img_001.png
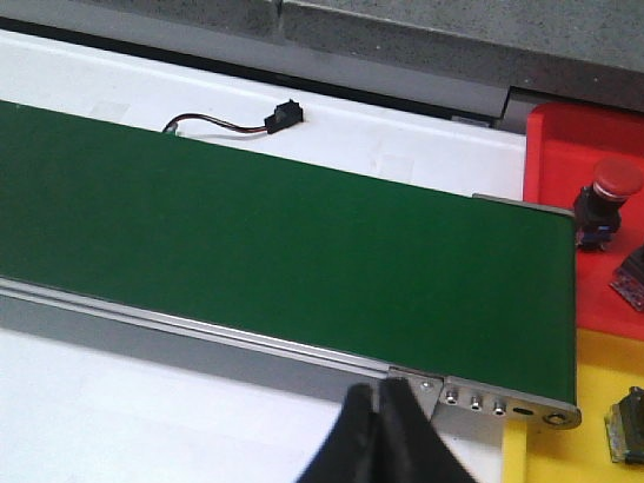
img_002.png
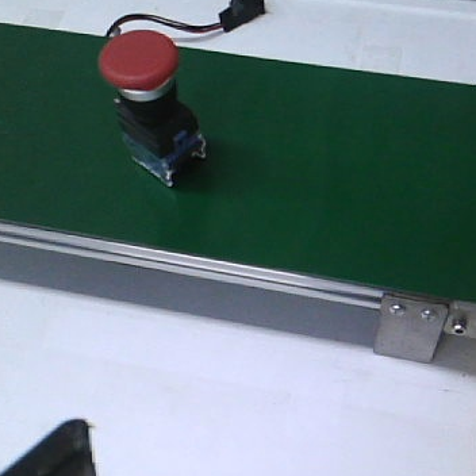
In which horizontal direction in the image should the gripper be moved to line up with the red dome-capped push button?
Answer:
left
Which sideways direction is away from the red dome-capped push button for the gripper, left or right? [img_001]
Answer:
left
